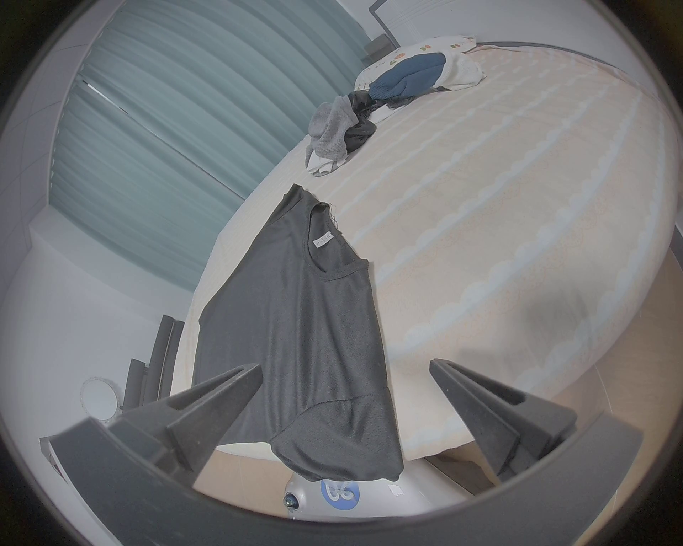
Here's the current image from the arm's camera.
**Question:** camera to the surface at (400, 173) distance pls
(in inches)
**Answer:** ~10.0 inches

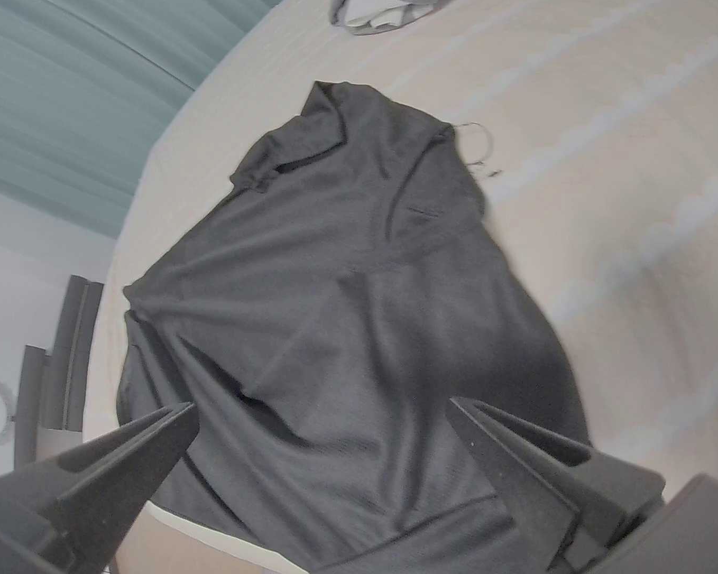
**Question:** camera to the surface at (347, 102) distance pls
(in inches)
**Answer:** ~9.0 inches

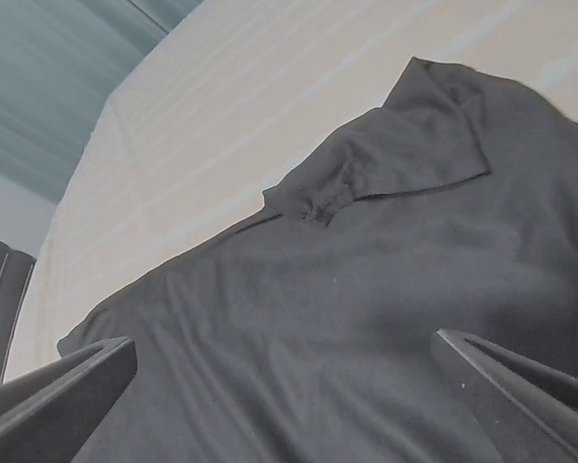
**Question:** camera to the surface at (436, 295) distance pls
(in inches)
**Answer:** ~6.4 inches

